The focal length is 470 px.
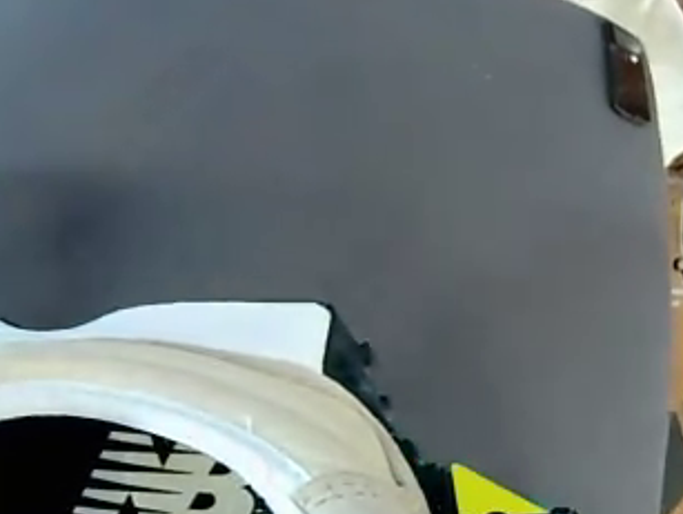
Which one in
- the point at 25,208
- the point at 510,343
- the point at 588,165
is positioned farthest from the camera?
the point at 588,165

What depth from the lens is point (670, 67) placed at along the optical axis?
899 mm

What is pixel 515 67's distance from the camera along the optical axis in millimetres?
495

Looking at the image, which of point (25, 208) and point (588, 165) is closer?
point (25, 208)

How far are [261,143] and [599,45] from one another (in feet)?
1.59

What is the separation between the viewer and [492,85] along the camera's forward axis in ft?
1.59

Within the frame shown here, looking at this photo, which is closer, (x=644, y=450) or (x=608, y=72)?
(x=644, y=450)

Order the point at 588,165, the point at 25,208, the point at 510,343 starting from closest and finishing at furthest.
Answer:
the point at 25,208 < the point at 510,343 < the point at 588,165

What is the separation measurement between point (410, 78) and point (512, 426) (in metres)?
0.38

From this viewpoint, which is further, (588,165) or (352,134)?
(588,165)

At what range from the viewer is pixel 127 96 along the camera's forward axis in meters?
0.39

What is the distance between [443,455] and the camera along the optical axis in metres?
0.42

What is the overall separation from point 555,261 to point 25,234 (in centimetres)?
53.7

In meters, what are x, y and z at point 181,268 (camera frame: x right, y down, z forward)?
(-0.139, 0.008, 0.391)

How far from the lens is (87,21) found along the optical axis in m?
0.39

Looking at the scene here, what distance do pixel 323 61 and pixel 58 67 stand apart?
27.0 cm

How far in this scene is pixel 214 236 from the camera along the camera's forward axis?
40.0 centimetres

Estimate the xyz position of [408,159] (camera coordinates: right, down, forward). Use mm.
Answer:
(63, -96, 450)

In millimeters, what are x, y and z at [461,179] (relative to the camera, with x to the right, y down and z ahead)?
(120, -80, 461)

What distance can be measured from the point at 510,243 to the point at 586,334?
0.14 metres

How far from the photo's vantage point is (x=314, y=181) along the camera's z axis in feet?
1.40

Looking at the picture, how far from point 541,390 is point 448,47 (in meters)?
0.39

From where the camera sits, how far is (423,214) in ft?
1.47
